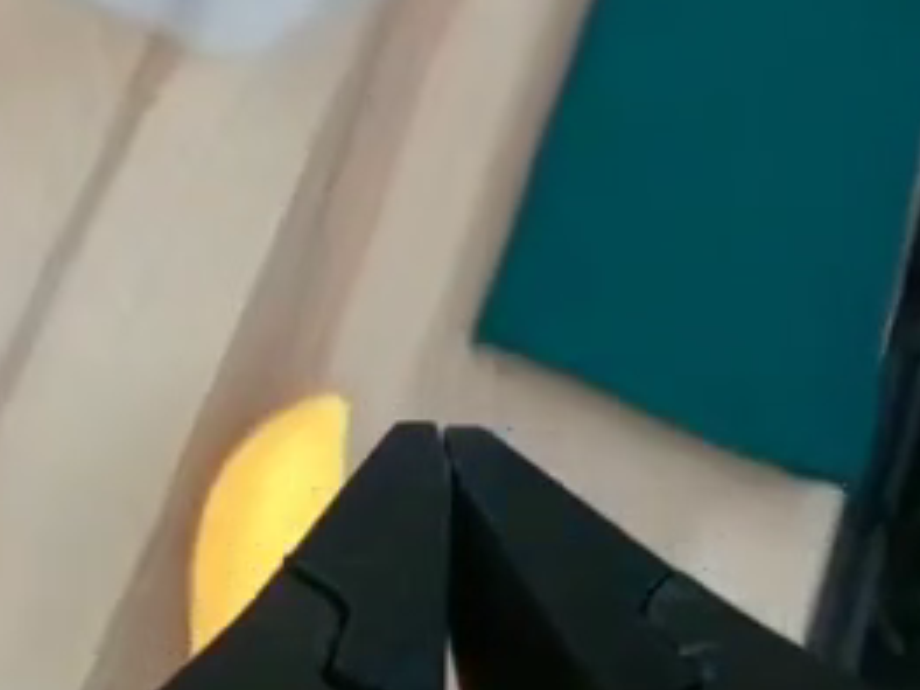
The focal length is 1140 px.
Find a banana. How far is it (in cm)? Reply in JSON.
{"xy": [264, 523], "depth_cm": 25.5}
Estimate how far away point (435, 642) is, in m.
0.066
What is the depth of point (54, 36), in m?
0.277
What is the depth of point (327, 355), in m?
0.291
